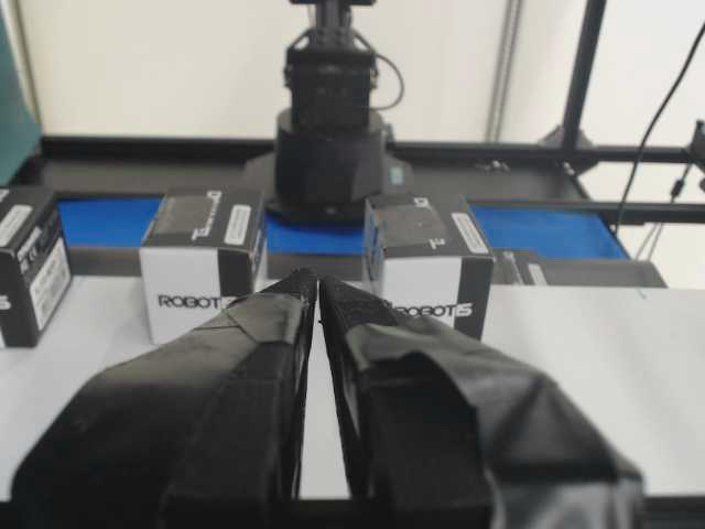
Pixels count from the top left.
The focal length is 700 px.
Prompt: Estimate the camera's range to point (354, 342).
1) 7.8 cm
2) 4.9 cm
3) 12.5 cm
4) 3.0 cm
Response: 1

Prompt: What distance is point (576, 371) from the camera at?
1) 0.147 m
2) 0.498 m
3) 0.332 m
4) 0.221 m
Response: 3

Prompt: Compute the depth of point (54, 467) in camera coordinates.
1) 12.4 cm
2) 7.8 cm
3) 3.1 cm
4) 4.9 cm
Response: 4

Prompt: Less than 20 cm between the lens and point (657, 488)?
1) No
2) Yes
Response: 1

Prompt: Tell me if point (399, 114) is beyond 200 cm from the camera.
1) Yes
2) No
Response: 2

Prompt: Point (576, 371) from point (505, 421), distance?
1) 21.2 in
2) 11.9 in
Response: 2

